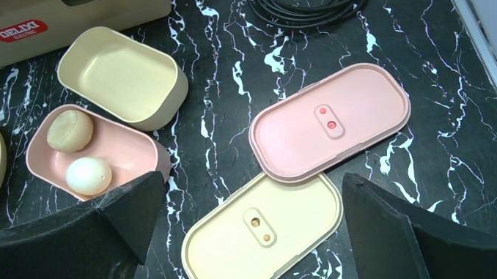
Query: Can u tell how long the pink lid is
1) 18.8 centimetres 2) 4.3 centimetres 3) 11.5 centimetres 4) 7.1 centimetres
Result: 1
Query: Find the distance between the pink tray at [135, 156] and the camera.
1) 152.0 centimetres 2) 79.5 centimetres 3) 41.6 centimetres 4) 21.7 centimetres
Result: 3
